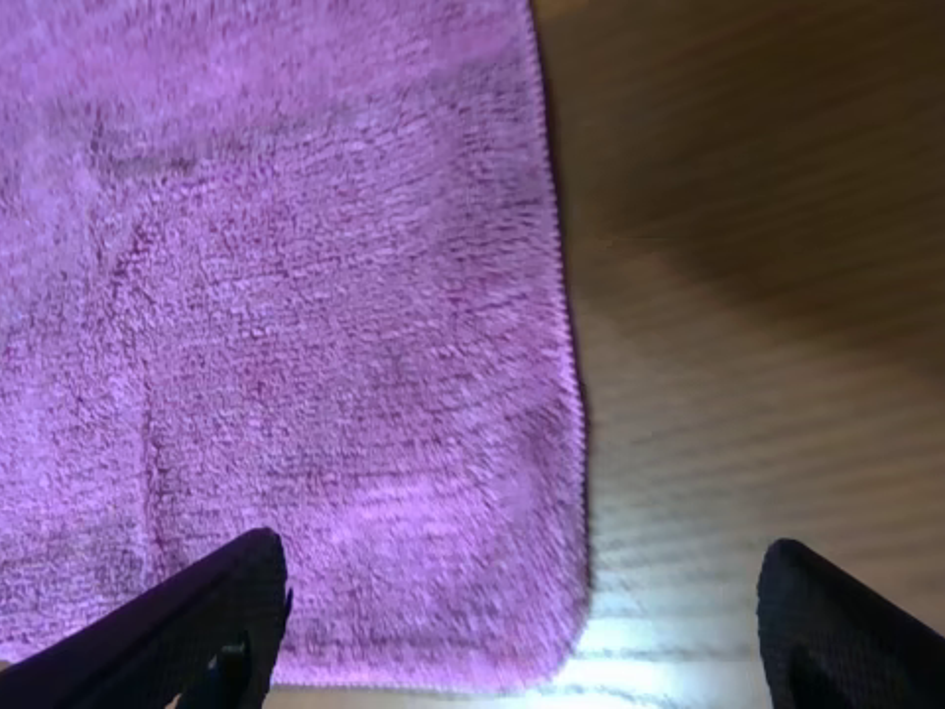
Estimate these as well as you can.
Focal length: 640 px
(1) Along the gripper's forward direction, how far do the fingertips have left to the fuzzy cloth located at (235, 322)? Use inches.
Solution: 3.8 in.
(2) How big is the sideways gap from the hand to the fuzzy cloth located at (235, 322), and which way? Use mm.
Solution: Left: 82 mm.
